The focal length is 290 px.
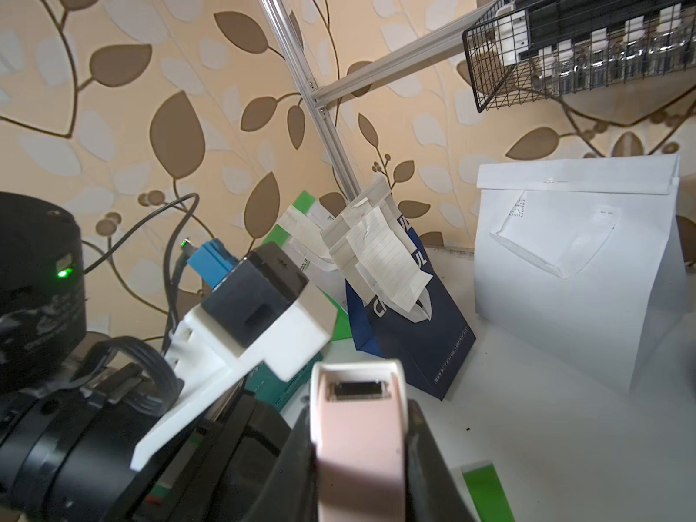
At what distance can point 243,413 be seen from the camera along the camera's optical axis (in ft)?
0.53

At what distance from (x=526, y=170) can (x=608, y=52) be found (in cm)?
15.1

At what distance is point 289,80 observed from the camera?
0.72m

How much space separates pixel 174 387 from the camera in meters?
0.13

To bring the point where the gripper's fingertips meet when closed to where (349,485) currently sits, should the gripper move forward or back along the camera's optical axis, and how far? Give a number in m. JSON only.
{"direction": "back", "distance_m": 0.023}

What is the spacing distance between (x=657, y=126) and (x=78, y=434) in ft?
2.13

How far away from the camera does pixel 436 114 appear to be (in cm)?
57.3

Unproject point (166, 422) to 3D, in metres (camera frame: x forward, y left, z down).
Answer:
(0.125, 0.075, 0.063)

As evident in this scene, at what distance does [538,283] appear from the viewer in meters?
0.41

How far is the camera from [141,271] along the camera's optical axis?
1.860 feet

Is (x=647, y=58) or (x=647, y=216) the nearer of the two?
(x=647, y=58)

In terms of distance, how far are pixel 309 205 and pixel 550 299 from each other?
1.558 feet

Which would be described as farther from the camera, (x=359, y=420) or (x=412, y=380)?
(x=412, y=380)

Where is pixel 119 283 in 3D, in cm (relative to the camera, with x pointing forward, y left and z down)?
(54.7, 42.0, 3.8)

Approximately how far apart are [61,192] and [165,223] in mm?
151

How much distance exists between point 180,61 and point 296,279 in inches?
25.51

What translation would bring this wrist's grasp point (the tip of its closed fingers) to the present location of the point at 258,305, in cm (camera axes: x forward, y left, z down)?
(2.3, 3.9, -3.2)

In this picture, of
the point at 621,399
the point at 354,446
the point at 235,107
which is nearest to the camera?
the point at 354,446

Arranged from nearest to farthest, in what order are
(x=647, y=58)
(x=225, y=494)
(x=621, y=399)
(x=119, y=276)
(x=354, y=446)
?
(x=354, y=446)
(x=225, y=494)
(x=647, y=58)
(x=621, y=399)
(x=119, y=276)

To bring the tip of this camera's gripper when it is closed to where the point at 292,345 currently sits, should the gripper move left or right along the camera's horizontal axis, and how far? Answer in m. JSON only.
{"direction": "left", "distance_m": 0.026}

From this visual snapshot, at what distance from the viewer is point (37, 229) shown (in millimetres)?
128

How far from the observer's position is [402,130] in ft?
2.11

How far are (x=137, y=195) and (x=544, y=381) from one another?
2.412 ft

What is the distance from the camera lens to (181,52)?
568mm

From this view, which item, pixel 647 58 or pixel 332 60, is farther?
pixel 332 60

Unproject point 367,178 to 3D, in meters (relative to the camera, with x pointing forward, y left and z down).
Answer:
(0.803, -0.055, -0.214)

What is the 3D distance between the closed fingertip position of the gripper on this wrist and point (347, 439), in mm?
23
